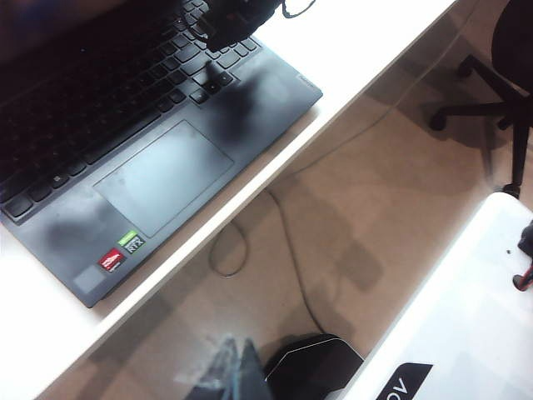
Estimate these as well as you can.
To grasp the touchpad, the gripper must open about 0.075 metres.
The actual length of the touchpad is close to 0.117 metres.
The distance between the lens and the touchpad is 0.379 metres.
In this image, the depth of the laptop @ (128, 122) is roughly 0.401 metres.
